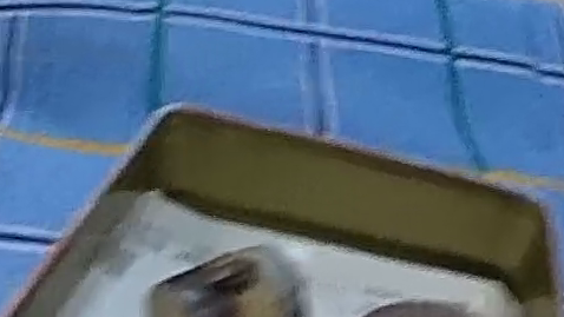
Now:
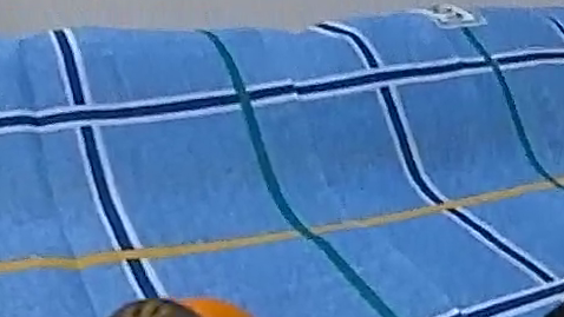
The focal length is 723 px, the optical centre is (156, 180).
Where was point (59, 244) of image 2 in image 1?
[561, 173]
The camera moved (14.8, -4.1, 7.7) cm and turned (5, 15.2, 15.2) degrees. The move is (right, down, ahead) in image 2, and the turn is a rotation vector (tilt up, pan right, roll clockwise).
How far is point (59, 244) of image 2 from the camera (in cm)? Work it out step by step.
Same point in image 1: (561, 173)
Lens distortion: too large to triangulate
Depth by eye ≈ 29.2 cm
